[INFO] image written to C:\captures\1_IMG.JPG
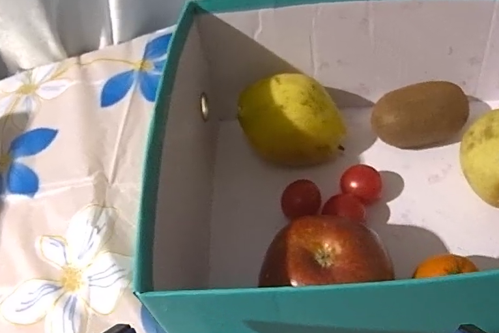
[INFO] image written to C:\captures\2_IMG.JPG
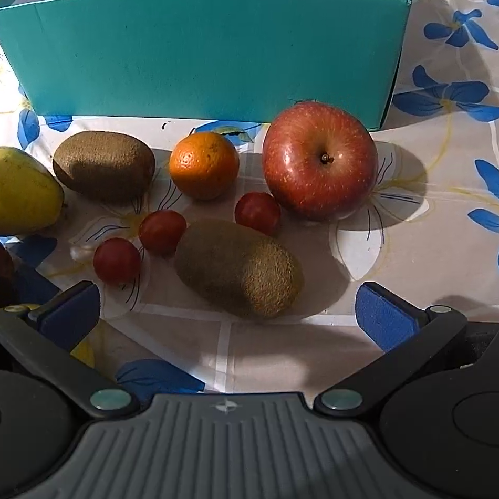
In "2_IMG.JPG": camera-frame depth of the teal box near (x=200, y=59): 24.0 cm
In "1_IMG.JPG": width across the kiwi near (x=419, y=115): 4.5 cm
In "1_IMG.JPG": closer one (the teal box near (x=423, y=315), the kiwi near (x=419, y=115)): the teal box
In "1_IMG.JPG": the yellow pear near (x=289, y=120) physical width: 6.1 cm
